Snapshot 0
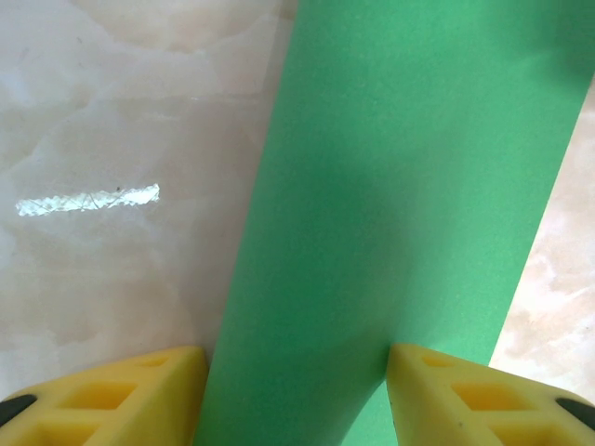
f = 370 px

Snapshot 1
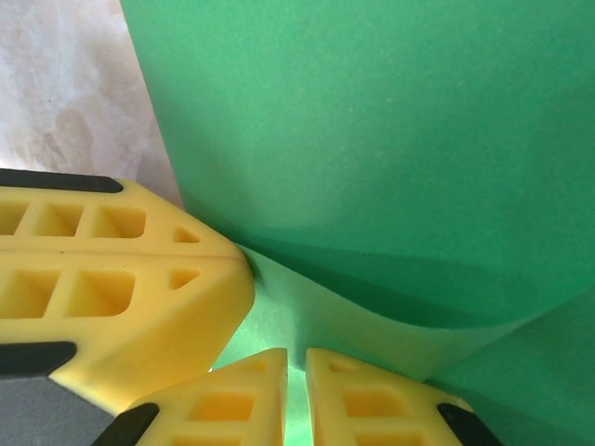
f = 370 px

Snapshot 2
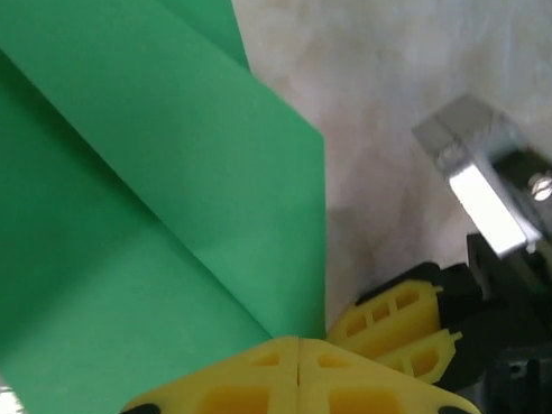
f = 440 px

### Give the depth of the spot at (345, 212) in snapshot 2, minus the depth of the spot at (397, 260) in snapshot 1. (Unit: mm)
116 millimeters

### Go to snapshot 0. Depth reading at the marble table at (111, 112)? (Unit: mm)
77 millimeters

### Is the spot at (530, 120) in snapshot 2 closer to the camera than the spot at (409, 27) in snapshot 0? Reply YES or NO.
NO

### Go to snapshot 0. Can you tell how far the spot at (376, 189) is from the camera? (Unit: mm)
81 millimeters

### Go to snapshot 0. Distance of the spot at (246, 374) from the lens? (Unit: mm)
81 millimeters

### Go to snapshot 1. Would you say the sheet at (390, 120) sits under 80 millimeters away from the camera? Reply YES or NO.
YES

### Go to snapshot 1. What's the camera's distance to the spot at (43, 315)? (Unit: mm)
64 millimeters

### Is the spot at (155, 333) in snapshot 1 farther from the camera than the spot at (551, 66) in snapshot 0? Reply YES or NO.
NO

